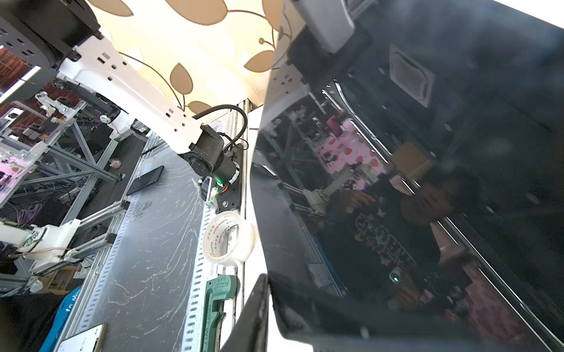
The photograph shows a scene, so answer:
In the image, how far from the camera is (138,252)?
0.544 metres

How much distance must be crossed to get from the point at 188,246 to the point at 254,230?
0.606 ft

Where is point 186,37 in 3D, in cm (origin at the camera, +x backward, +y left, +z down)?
(-55.0, 28.7, -34.8)

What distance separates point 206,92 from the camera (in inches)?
26.48

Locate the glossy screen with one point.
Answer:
(412, 182)

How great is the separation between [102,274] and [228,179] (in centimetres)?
46.9

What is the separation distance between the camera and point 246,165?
52.4cm

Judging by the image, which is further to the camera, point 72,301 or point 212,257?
point 72,301

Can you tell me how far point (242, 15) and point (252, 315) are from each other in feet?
2.103

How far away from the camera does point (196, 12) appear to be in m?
0.510

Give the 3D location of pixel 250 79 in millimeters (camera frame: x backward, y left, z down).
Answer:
(-654, 127, -285)

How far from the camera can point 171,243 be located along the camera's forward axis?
50.1cm

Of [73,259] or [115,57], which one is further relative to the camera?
[73,259]

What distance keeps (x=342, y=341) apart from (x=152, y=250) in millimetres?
613

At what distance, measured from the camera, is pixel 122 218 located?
67.6 cm

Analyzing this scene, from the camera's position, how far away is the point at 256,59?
0.610 metres

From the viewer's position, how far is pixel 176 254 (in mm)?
474

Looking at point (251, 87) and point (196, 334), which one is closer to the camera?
point (196, 334)
